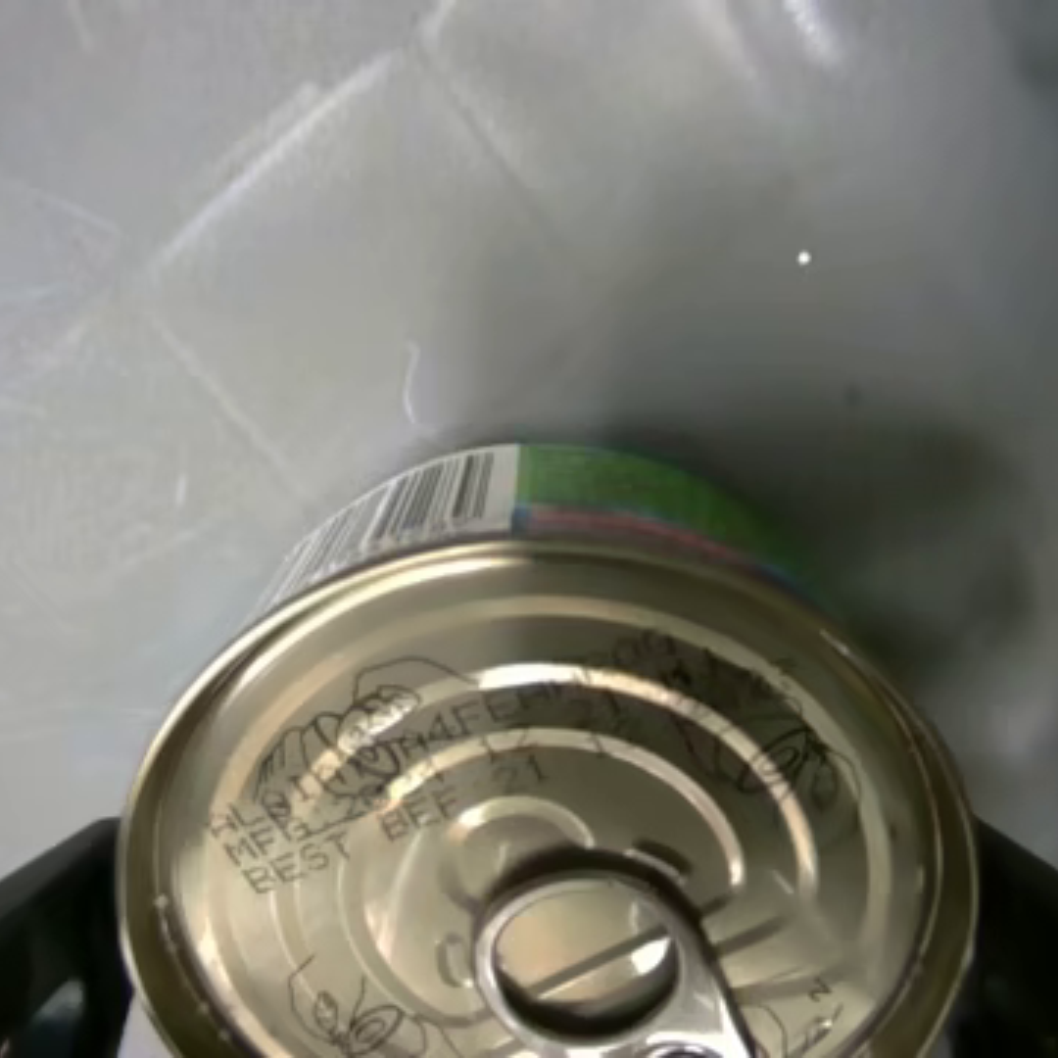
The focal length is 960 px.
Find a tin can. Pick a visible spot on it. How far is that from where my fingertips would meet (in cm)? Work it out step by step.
Where the fingertips would meet: at (529, 868), depth: about 9.5 cm
Tin can: at (542, 689), depth: about 7.0 cm
Ahead = object depth - fingertip depth = 7.0 - 9.5 = -2.5 cm
Right of the fingertips: about 0.1 cm
Down from the fingertips: about -2.2 cm
Distance = sqrt(ahead^2 + right^2 + down^2) = sqrt((-2.5)^2 + 0.1^2 + (-2.2)^2) = 3.3 cm
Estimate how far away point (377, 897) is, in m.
0.073
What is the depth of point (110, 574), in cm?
10.8
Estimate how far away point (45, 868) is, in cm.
8.0
